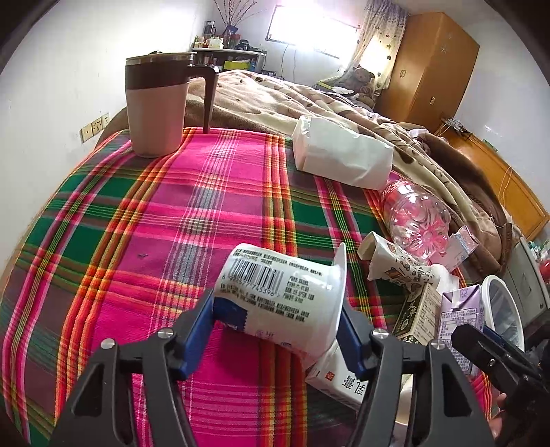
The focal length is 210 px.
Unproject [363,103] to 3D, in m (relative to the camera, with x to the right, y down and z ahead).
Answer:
(1.001, -1.469, 1.832)

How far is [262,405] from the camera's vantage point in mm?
95

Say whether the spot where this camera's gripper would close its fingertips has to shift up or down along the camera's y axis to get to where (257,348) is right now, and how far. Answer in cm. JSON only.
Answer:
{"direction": "down", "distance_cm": 3.4}

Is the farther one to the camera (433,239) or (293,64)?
(293,64)

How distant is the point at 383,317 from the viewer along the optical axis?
0.151 m

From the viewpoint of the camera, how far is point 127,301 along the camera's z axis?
113 mm

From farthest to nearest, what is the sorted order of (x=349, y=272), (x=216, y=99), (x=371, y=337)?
(x=216, y=99) > (x=349, y=272) > (x=371, y=337)

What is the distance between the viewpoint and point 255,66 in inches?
62.53

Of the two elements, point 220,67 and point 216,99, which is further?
point 220,67

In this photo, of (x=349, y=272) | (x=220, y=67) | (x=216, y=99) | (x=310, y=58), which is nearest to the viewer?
(x=349, y=272)

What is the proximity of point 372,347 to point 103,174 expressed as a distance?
286 mm

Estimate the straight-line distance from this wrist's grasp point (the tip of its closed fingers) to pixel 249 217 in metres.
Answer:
0.082

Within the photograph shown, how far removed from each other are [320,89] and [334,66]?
465 mm

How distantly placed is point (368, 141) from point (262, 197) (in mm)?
173

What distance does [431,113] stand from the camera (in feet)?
4.286

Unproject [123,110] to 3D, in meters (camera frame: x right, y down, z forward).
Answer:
(-0.416, -0.356, 0.404)

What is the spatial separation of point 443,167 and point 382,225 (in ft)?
3.604

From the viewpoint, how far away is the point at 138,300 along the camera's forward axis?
0.117 metres

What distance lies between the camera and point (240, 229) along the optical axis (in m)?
0.178

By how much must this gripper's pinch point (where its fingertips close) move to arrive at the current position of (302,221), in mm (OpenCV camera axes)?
(29, -50, 72)

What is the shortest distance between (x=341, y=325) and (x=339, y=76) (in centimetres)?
255.2

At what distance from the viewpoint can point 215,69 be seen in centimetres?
18.4

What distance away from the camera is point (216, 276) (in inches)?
5.71

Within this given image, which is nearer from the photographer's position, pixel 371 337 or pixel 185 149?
pixel 371 337

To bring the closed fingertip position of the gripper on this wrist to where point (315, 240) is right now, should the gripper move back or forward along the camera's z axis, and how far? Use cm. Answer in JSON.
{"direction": "forward", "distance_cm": 6.0}

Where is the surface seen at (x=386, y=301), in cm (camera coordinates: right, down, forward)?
(10.1, 5.6, 16.3)

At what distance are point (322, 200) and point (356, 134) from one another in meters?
0.119
